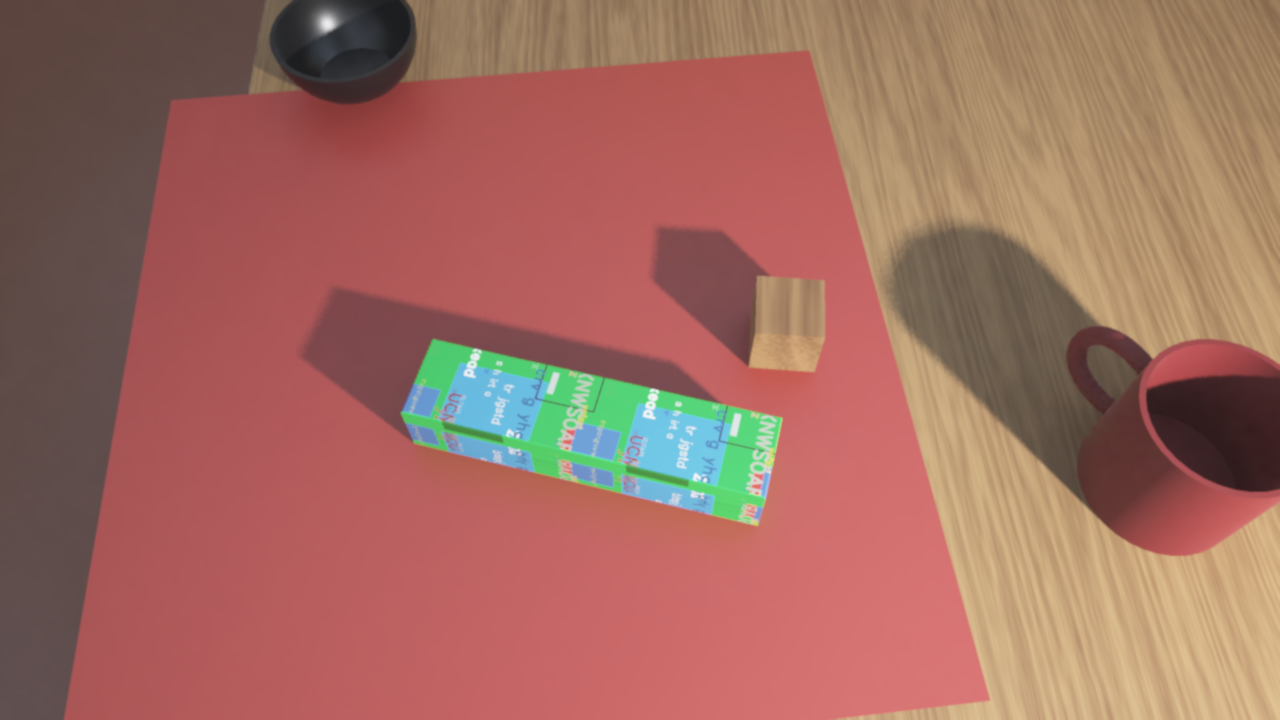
Operator: how much behind the box at (593, 430) is the bowl at (345, 47)
Robot: The camera's distance to the bowl at (345, 47) is greater than its distance to the box at (593, 430) by 0.179 meters.
Operator: The spot at (1094, 367) from the mug at (1198, 423), distance?
Robot: Between the spot at (1094, 367) and the mug at (1198, 423), the distance is 0.058 meters.
Operator: From this vantage point, how far off is the mug at (1198, 423)?
Robot: In this image, the depth of the mug at (1198, 423) is roughly 0.521 meters.
